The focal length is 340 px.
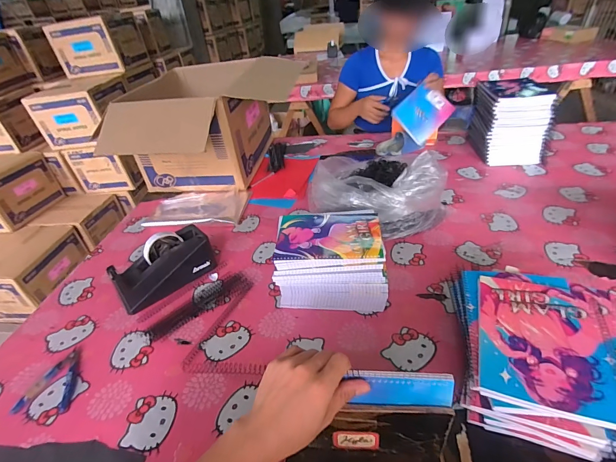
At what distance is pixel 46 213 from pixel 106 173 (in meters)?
0.432

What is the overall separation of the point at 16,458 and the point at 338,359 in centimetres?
50.7

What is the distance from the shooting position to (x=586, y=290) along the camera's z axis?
0.507m

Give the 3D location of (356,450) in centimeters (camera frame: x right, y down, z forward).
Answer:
(6.3, 28.5, 44.4)

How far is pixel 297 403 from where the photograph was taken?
1.123ft

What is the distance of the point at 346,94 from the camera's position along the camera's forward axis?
145.0 cm

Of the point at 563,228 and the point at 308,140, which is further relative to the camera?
the point at 308,140

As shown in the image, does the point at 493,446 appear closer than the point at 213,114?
Yes

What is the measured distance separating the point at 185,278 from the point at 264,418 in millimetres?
461

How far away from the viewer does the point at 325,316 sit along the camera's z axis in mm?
646

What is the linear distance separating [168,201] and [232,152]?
0.280 metres

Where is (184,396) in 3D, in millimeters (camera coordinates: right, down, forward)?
(-196, 262, 541)

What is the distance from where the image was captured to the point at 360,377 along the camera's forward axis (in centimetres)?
37.9

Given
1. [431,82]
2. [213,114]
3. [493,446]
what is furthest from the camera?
[431,82]

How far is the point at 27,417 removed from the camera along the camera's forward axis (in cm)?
54.1

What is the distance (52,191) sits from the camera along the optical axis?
7.569ft

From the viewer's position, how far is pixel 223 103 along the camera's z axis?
933mm

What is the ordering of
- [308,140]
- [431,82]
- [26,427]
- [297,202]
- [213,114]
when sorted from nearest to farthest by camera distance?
[26,427] → [213,114] → [297,202] → [431,82] → [308,140]

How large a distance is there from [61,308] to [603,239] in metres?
1.186

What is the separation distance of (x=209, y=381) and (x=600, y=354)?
54.4 cm

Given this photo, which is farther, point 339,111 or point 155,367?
point 339,111

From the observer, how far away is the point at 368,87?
143.5 cm

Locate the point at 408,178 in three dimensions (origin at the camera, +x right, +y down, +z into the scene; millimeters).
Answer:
(227, -119, 776)
